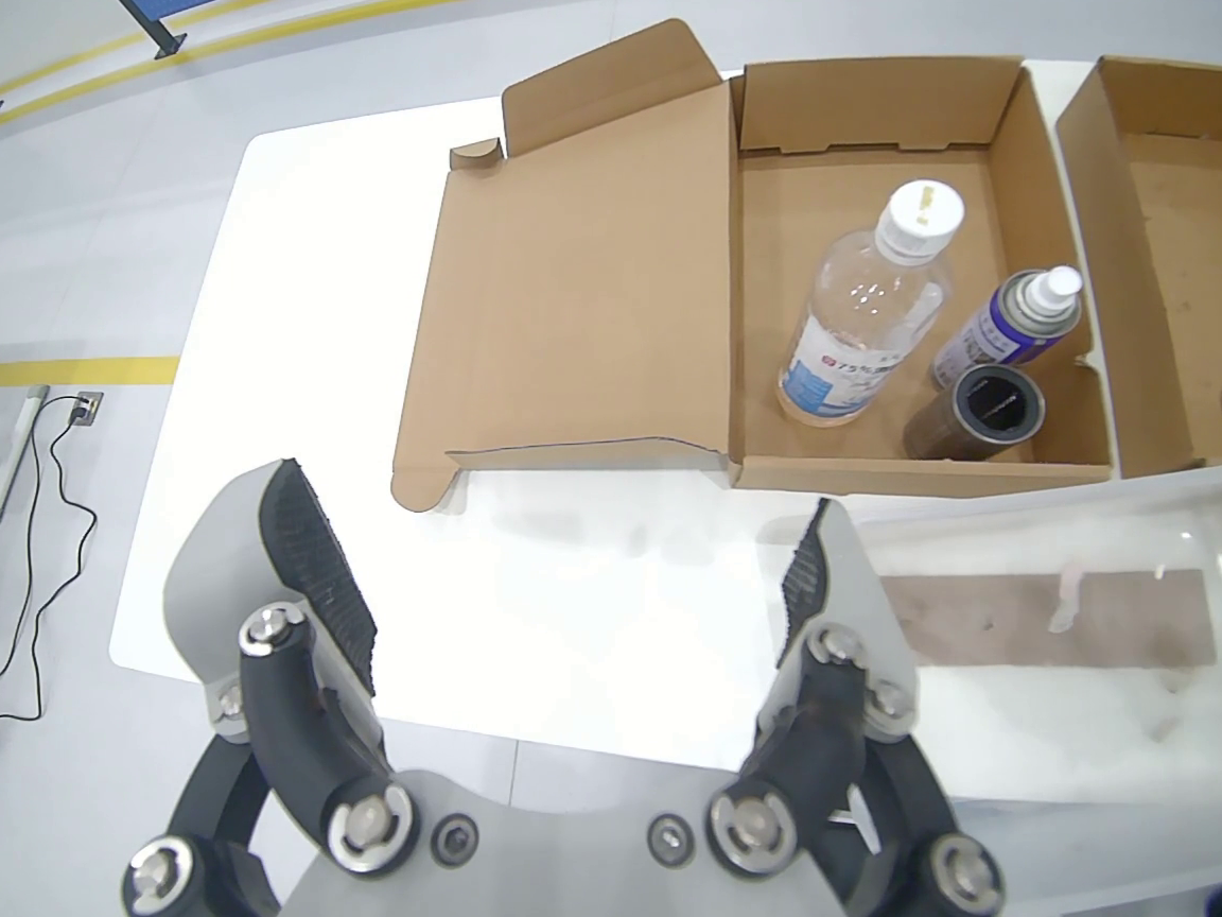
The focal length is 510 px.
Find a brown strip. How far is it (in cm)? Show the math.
Location: (1040, 619)
Edge pixels: (1047, 665), (1049, 574)
Size in the image = sqrt((1049 - 1047)^2 + (665 - 574)^2) = 91 px
True size: about 5.9 cm
Depth = focal length * true size / size in the image = 510 * 5.9 / 91 = 33.1 cm
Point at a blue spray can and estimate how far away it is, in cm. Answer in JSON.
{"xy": [1008, 326], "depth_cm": 27.7}
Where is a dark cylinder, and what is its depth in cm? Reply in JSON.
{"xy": [981, 410], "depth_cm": 29.8}
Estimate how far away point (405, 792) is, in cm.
5.9
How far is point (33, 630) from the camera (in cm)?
138.6
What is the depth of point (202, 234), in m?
1.683
